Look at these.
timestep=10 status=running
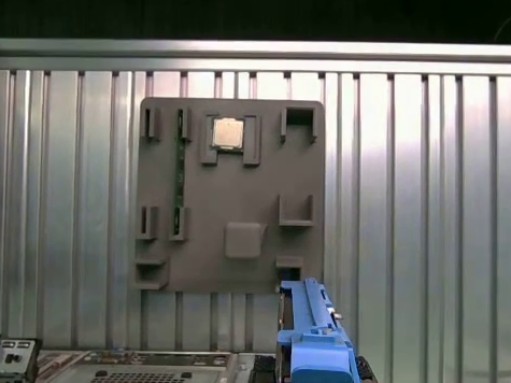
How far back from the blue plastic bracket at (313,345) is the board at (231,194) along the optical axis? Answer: Approximately 353 mm.
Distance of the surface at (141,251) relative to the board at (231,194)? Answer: Around 116 mm, point to point.
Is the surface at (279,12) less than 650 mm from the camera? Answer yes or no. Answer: No
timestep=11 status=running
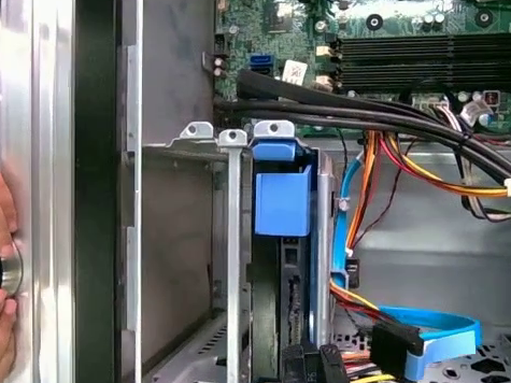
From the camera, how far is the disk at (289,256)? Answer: Roughly 185 mm from the viewpoint.
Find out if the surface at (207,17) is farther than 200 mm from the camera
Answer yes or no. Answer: Yes
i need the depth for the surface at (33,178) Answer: About 393 mm.
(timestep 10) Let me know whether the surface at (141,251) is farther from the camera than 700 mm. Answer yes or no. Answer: No
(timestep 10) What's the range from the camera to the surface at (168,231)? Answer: About 478 mm.
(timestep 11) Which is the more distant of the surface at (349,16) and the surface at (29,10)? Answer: The more distant is the surface at (29,10).
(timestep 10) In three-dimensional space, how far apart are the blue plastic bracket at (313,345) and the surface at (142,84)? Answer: Looks like 435 mm.
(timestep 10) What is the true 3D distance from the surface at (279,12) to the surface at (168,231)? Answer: Looks like 1042 mm.
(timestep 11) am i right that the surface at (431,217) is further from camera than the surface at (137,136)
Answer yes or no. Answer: Yes
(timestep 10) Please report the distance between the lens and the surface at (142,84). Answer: Approximately 497 mm.
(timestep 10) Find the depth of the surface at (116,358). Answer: The surface at (116,358) sits about 451 mm away.
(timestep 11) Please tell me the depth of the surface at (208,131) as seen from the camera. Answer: It's 184 mm away.
